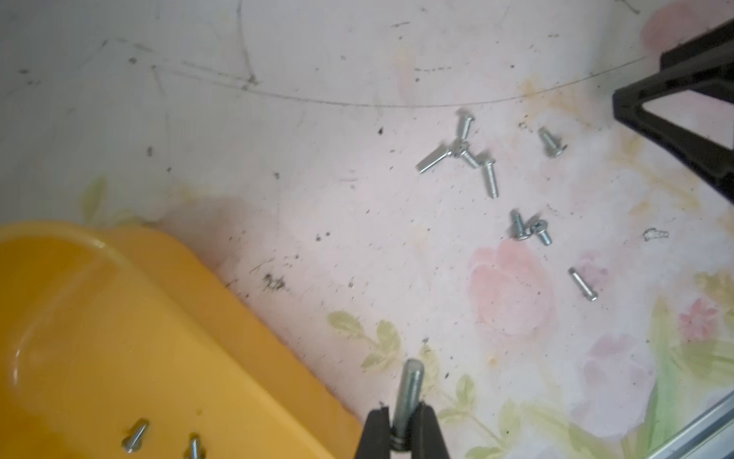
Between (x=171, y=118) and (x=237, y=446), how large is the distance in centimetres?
19.8

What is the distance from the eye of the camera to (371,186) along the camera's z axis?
207 mm

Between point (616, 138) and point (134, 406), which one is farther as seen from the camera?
point (134, 406)

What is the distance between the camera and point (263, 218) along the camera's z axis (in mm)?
212

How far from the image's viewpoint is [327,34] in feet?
0.644

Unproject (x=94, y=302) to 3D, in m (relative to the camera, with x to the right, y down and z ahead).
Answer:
(-0.163, 0.042, 0.220)

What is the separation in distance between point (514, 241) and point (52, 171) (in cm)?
27.8

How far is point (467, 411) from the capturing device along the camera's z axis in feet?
0.744

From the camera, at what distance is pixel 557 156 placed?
196 mm

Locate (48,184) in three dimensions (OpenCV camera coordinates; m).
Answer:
(-0.182, -0.024, 0.214)

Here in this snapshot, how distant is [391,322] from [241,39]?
18.0 centimetres

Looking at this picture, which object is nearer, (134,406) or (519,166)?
(519,166)

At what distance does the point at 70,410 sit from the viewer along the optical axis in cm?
23.0

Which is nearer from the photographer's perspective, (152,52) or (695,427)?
(152,52)

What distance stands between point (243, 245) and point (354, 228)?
0.223 ft

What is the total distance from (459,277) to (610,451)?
17.3cm

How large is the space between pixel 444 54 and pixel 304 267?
0.146m

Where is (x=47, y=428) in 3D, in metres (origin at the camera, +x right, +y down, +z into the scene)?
(-0.197, 0.116, 0.227)

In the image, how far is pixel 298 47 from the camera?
0.649ft

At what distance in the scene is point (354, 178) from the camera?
0.207 m

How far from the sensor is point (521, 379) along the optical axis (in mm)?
222
